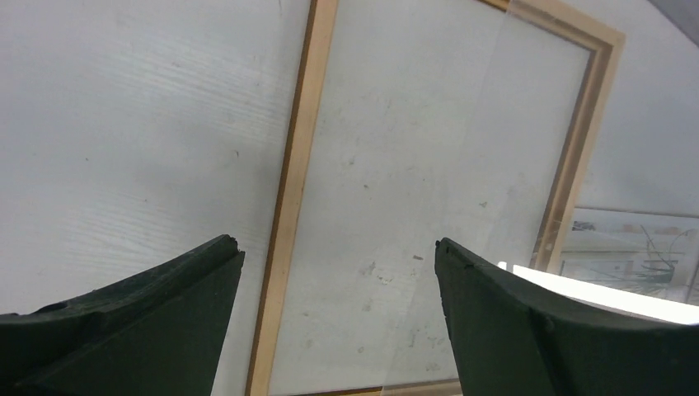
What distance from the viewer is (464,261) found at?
11.3cm

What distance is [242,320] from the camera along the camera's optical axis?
305 millimetres

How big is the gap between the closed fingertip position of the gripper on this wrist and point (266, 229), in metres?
0.161

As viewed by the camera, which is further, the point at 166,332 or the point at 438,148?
the point at 438,148

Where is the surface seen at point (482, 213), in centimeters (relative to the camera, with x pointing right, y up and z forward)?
(14.5, -1.1, 38.2)

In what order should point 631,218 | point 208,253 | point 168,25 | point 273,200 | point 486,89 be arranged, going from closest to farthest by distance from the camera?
point 208,253, point 168,25, point 273,200, point 486,89, point 631,218

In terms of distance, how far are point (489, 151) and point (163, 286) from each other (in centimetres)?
34.6

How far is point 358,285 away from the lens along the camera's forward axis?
0.344 m

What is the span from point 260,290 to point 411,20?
0.265 metres

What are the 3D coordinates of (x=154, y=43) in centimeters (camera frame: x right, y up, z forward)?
(-13.1, 10.8, 24.0)

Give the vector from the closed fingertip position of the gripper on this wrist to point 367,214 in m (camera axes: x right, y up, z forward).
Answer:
(0.023, 0.005, 0.181)

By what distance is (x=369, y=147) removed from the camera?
316 mm

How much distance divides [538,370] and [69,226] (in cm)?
29.1

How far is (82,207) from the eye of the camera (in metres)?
0.245

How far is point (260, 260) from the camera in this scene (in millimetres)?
301

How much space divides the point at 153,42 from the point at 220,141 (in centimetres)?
7.8

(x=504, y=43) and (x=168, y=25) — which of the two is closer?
(x=168, y=25)

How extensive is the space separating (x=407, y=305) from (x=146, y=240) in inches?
9.91

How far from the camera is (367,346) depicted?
0.364 meters

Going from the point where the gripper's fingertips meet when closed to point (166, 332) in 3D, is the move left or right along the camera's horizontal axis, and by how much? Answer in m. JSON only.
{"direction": "left", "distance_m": 0.041}

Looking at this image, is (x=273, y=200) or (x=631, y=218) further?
(x=631, y=218)

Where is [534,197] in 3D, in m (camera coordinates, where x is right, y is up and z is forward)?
(0.214, 0.006, 0.406)

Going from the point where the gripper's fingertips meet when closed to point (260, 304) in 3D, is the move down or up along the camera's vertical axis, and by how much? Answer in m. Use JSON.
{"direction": "down", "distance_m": 0.071}

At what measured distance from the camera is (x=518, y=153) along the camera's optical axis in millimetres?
383

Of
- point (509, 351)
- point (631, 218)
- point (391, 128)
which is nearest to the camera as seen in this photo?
point (509, 351)

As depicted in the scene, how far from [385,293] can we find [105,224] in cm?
24.8

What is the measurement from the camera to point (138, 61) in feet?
0.784
